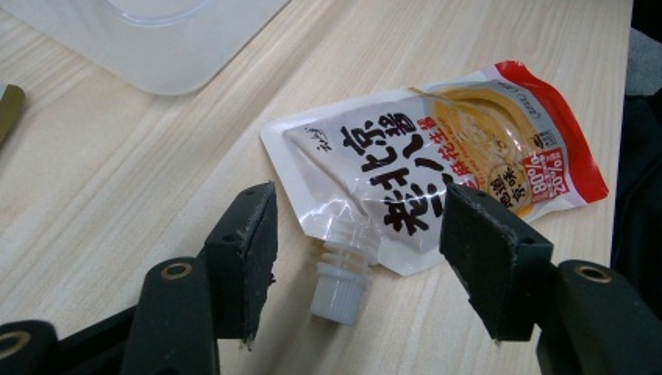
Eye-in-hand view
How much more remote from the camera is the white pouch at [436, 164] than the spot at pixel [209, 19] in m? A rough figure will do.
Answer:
approximately 0.02 m
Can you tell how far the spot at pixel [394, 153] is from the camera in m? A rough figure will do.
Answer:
approximately 0.15 m
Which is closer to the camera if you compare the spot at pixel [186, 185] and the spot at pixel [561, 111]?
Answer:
the spot at pixel [186, 185]
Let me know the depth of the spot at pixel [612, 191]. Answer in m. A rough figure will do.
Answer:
approximately 0.19 m
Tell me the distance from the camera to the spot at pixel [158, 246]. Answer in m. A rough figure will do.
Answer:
approximately 0.13 m
